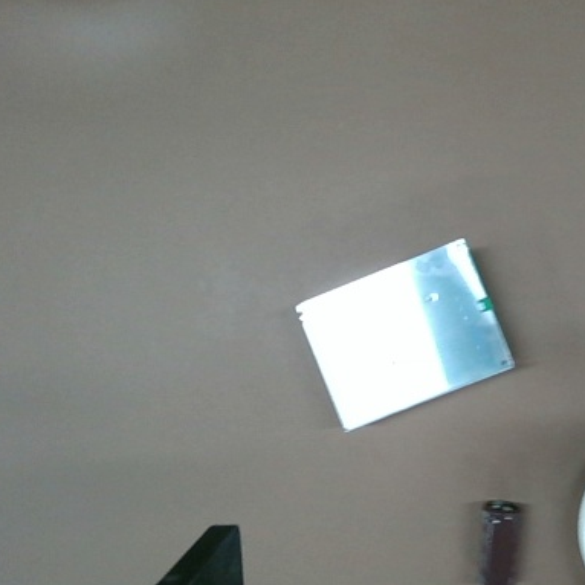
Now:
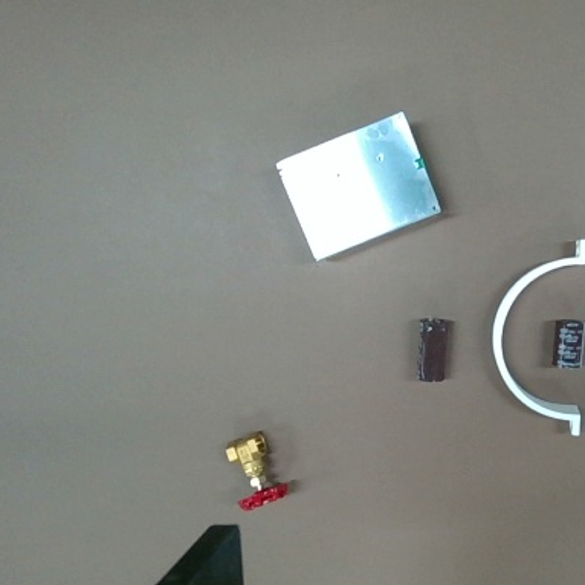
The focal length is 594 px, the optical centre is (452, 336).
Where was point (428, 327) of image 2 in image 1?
[495, 519]
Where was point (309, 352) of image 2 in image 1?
[335, 543]
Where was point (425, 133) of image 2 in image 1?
[490, 261]
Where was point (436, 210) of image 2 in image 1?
[506, 365]
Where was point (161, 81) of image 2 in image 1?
[161, 202]
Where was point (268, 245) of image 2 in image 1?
[285, 403]
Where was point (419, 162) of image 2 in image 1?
[484, 303]
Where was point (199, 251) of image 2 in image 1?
[198, 410]
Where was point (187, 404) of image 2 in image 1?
out of view
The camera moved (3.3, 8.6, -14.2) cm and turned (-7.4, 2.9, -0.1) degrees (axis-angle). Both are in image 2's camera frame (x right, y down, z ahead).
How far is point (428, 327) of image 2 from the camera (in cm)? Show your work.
Match in image 1: (495, 519)
Lens distortion: small
Without the rotation = (495, 519) rotated by (7.4, -2.9, 0.1) degrees = (464, 437)
Disparity in y = 437 − 327 = 110 px
Pixels from centre = 437 − 336 = 101 px
Depth = (focal length × move down − pixels from centre × move ahead) ÷ disparity = (594 × 8.6 − 101 × (-14.2)) ÷ 110 = (5108.4 − (-1434.2)) ÷ 110 = 6542.6 ÷ 110 = 59.5 cm
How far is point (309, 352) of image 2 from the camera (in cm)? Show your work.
Match in image 1: (335, 543)
Lens distortion: small
Without the rotation = (335, 543) rotated by (7.4, -2.9, 0.1) degrees = (308, 462)
Disparity in y = 462 − 352 = 110 px
Pixels from centre = 462 − 336 = 126 px
Depth = (focal length × move down − pixels from centre × move ahead) ÷ disparity = (594 × 8.6 − 126 × (-14.2)) ÷ 110 = (5108.4 − (-1789.2)) ÷ 110 = 6897.6 ÷ 110 = 62.7 cm
